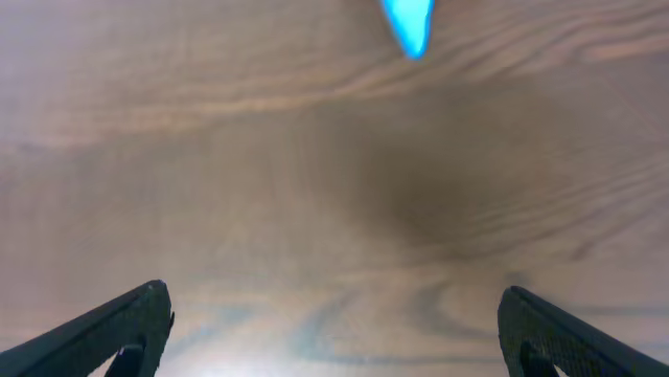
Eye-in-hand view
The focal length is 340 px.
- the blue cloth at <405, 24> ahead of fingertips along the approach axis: 29 centimeters
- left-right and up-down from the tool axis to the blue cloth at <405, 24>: 7 centimeters right / 8 centimeters up
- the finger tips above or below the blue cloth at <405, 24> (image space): below
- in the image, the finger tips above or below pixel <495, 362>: above
